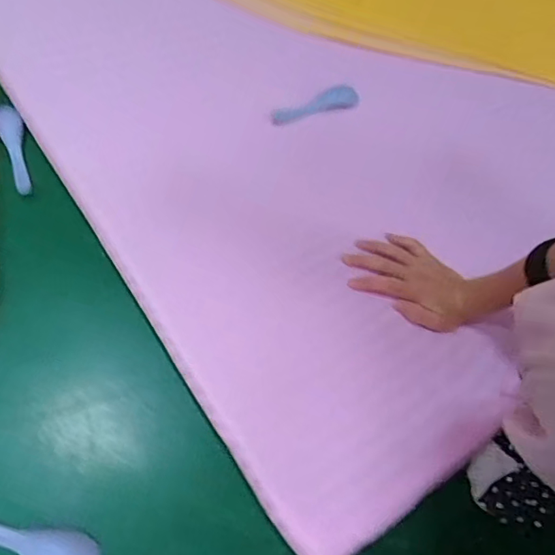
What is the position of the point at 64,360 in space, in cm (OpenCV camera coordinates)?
(-22.2, 8.7, 49.8)

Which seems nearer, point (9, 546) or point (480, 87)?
point (9, 546)

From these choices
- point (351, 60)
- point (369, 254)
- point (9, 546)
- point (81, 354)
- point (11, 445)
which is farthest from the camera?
point (351, 60)

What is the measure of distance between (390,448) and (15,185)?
507 mm

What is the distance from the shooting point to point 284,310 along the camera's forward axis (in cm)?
55.8

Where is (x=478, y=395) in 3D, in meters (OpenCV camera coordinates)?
(0.199, 0.119, 0.525)

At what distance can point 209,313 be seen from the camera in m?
0.528

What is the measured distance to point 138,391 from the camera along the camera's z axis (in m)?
0.489

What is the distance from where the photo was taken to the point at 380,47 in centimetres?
81.5

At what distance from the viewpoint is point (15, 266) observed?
537 millimetres

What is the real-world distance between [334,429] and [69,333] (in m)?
0.290

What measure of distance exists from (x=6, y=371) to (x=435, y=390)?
441 millimetres

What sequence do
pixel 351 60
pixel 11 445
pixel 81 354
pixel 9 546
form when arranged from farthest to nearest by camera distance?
pixel 351 60, pixel 81 354, pixel 11 445, pixel 9 546

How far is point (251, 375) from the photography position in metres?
0.502

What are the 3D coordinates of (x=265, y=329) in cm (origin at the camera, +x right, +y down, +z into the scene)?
(-1.4, 5.6, 53.7)

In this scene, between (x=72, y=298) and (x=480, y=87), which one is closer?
(x=72, y=298)

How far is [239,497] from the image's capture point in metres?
0.462

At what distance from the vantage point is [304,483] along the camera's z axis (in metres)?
0.452

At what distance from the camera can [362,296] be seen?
57.9cm

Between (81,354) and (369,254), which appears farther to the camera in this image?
(369,254)

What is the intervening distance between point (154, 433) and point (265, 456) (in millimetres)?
112

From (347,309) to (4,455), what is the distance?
1.255 ft

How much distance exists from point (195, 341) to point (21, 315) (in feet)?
0.649
